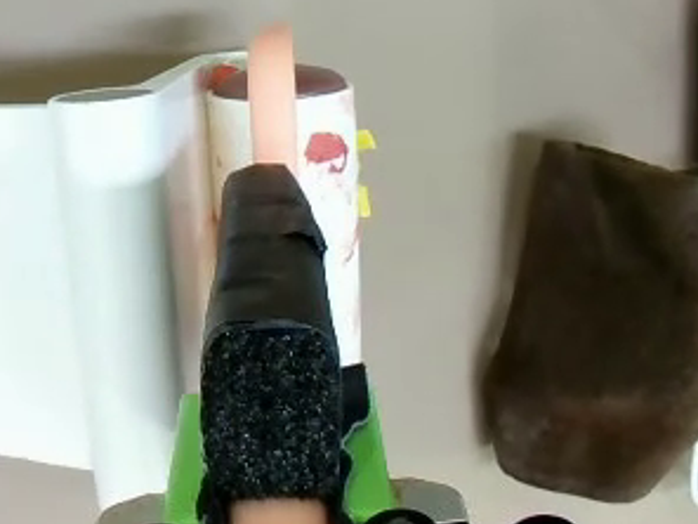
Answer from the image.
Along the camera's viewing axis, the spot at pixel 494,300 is 394 millimetres out.
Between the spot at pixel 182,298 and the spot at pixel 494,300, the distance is 225 millimetres.
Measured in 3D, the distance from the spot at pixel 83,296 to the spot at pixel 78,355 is 21 millimetres.
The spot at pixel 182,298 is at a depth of 195 millimetres.
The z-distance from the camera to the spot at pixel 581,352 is 374 millimetres.
